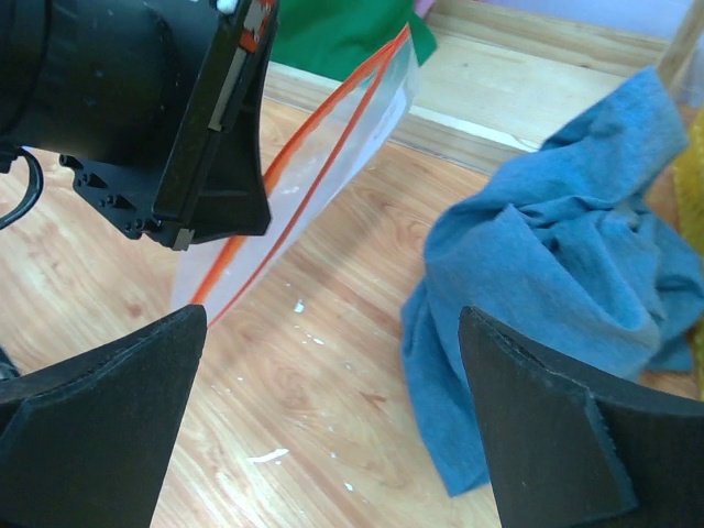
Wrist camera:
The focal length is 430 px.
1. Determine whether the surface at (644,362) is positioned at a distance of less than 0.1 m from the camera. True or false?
false
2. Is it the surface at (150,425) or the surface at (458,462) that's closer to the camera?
the surface at (150,425)
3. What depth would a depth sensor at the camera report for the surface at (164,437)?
0.118 m
